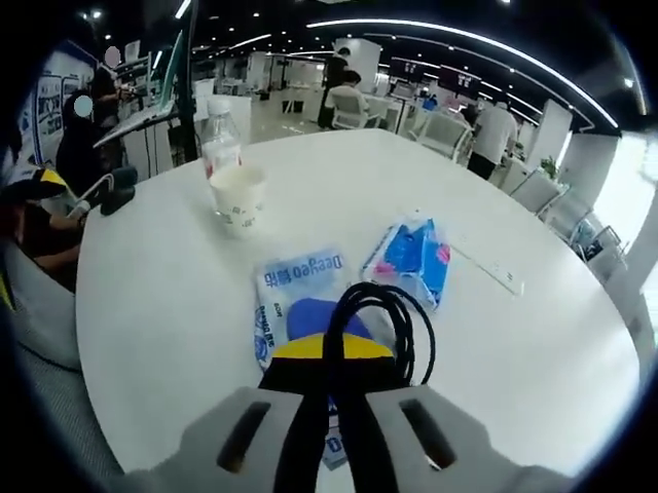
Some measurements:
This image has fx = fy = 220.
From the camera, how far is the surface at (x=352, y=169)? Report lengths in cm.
49.8 cm
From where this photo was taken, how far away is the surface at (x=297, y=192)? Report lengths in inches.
15.3 in
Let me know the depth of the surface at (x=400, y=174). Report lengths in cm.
53.2 cm
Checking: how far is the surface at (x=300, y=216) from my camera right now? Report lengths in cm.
33.8 cm
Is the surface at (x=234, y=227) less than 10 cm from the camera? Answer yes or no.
No
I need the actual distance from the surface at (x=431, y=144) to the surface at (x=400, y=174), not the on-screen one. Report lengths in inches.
67.2 in
